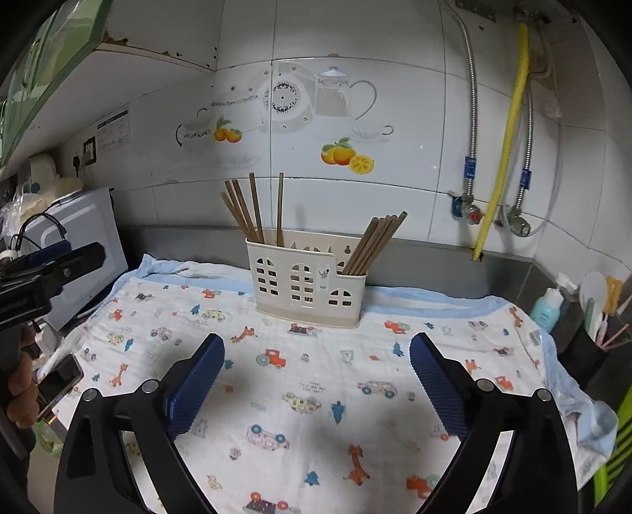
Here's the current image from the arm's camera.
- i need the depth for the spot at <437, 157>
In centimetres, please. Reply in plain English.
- 38.8 centimetres.
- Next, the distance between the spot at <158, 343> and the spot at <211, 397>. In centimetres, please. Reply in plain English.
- Estimated: 15.6 centimetres.
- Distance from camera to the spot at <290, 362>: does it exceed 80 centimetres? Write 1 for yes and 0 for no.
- 0
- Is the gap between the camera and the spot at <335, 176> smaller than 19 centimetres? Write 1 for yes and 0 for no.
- 0
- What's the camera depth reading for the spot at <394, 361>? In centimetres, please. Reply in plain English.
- Estimated at 34.4 centimetres.
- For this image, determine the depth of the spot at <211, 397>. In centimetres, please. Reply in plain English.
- The camera is 27.8 centimetres from the spot at <211, 397>.
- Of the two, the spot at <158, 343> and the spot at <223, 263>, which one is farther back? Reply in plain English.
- The spot at <223, 263>, it's more distant.
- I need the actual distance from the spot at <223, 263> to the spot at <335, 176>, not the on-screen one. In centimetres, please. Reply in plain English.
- About 31.7 centimetres apart.
